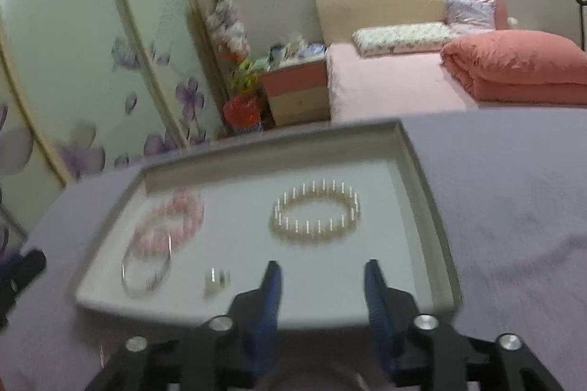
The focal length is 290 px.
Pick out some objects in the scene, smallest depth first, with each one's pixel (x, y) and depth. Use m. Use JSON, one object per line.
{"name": "silver bangle", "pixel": [152, 283], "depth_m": 0.217}
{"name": "pearl bracelet", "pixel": [283, 226], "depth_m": 0.240}
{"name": "pink bead bracelet", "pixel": [149, 240], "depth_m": 0.256}
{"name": "white tray", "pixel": [239, 183], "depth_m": 0.307}
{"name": "white floral pillow", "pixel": [432, 36], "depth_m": 1.456}
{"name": "red trash bin", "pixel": [242, 112], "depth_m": 1.859}
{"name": "nightstand", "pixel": [297, 93], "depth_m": 1.870}

